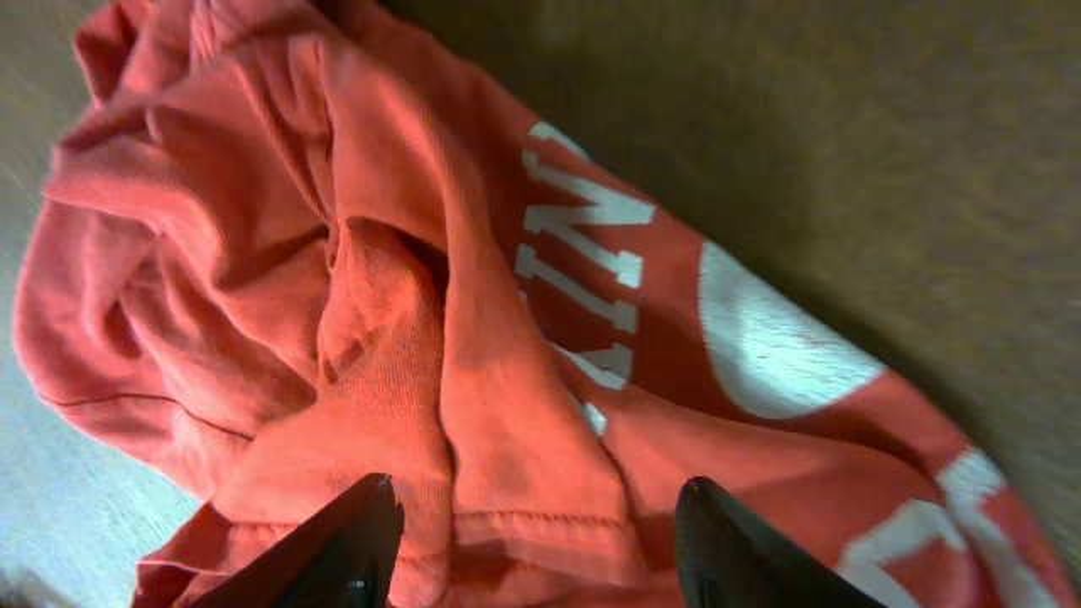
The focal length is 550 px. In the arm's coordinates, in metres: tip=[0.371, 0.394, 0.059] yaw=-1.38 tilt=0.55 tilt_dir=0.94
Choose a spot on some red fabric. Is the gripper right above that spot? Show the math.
Red fabric: at (350, 289)
Spot straight below the gripper: (585, 456)
Error right in the image: about -0.054 m
Error up in the image: about 0.036 m
Image right, in the arm's axes = (cos(yaw), sin(yaw)) = (cos(-1.38), sin(-1.38)) = (0.190, -0.982)
Image up, in the arm's axes = (-sin(yaw), cos(yaw)) = (0.982, 0.190)
Move = error right * image right + error up * image up = -0.054 * (0.190, -0.982) + 0.036 * (0.982, 0.190) = (0.025, 0.060) m
New position = tip + move = (0.371, 0.394) + (0.025, 0.060) = (0.396, 0.454) m
Distance to move = sqrt(0.025^2 + 0.060^2) = 0.065 m
Lined up (within 0.02 m)? 0.065 >= 0.02, so no
